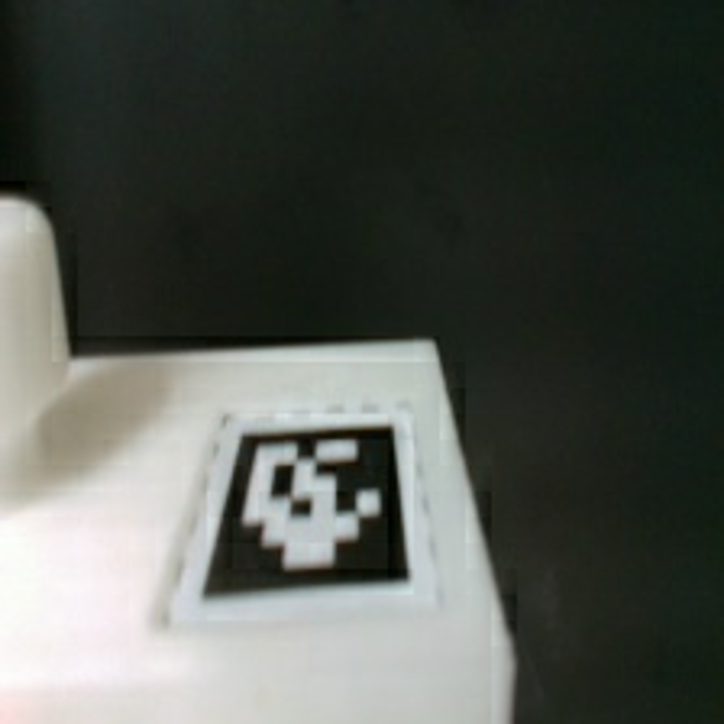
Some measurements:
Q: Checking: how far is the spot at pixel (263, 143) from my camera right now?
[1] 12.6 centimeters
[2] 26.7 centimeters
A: [1] 12.6 centimeters
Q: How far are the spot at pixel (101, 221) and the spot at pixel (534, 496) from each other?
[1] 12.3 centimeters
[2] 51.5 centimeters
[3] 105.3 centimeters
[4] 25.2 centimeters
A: [1] 12.3 centimeters
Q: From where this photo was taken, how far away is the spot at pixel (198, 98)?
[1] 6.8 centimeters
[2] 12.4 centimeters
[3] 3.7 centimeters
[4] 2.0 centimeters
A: [2] 12.4 centimeters
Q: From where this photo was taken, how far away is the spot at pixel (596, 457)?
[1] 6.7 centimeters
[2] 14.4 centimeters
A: [2] 14.4 centimeters
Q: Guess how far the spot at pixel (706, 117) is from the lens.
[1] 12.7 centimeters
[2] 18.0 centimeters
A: [1] 12.7 centimeters
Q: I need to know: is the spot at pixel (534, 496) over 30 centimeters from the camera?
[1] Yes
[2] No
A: [2] No
